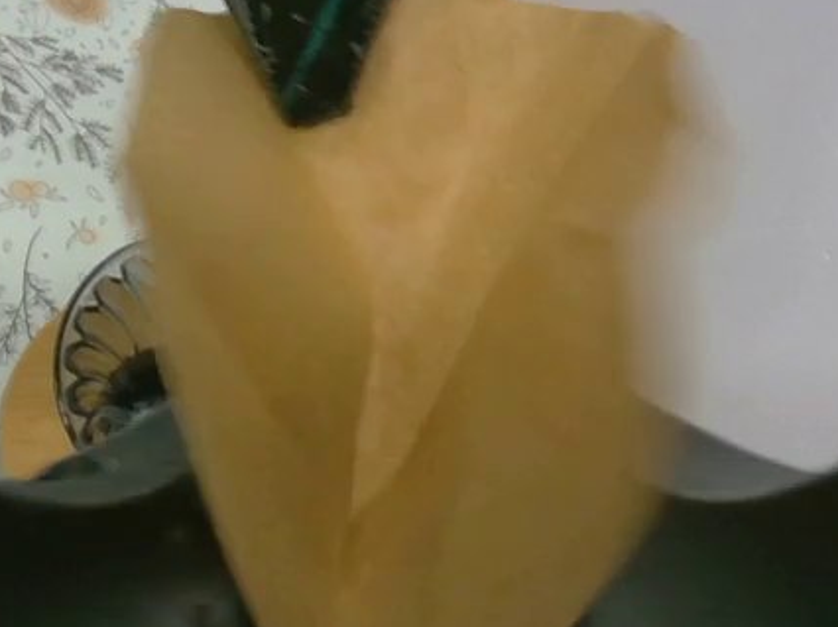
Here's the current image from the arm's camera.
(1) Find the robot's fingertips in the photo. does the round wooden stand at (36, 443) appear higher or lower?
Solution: In the photo, the round wooden stand at (36, 443) appears lower than the robot's fingertips.
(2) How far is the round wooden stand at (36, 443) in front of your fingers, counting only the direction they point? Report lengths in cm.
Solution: In the gripper's forward direction, the gap from the tips to the round wooden stand at (36, 443) measures 3.4 cm.
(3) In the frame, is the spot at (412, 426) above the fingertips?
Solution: No.
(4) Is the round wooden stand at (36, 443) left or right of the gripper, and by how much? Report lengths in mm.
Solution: The off-center distance of the round wooden stand at (36, 443) from the gripper centerline is 133 mm left.
